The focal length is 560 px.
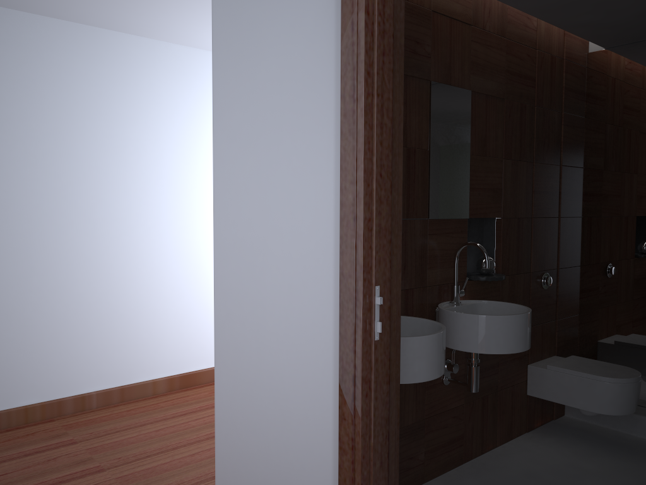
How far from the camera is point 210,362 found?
13.9ft

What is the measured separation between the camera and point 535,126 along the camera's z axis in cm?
320

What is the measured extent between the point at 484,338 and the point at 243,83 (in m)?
1.44

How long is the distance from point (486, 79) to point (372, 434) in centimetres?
209

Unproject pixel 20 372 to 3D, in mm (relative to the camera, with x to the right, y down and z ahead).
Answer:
(-1832, 789, 3388)

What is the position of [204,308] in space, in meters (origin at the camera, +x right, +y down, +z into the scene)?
(-0.89, 0.49, 4.19)

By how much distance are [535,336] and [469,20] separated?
1.83 meters

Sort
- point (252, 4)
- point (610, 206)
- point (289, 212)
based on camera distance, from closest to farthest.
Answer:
point (289, 212)
point (252, 4)
point (610, 206)

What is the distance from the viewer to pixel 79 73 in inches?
139

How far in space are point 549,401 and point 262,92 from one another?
2.75 m

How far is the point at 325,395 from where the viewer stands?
5.16ft

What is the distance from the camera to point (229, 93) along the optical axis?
190cm

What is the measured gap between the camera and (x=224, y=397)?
78.7 inches

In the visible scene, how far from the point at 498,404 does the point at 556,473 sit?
44cm

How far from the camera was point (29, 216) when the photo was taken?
133 inches

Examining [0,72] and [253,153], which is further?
[0,72]

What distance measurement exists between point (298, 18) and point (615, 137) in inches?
104

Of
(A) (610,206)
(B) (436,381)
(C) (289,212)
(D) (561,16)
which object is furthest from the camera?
(A) (610,206)

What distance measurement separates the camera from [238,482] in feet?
6.38

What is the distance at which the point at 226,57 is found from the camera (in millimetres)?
1908

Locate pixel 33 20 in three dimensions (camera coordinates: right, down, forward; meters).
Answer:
(-1.73, -1.33, 3.34)

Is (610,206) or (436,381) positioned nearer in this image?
(436,381)

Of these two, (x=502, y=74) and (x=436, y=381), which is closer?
(x=436, y=381)
